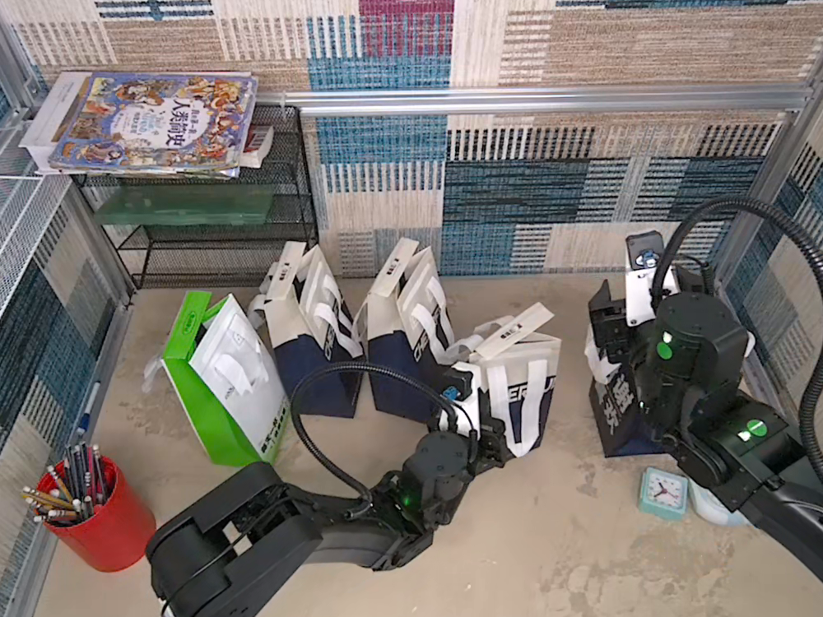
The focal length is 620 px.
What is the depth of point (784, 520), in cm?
47.7
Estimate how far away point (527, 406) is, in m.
0.843
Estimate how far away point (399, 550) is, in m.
0.680
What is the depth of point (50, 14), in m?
0.860
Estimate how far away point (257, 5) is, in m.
0.857
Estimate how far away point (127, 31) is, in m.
0.883
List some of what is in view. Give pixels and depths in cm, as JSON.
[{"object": "black wire mesh shelf", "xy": [163, 256], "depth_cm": 121.6}, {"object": "green folder on shelf", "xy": [137, 204], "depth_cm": 100.2}, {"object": "colourful picture book", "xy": [151, 122], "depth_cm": 81.7}]
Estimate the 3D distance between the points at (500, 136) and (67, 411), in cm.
87.1
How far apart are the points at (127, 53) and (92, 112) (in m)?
0.138
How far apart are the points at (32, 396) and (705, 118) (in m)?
1.160
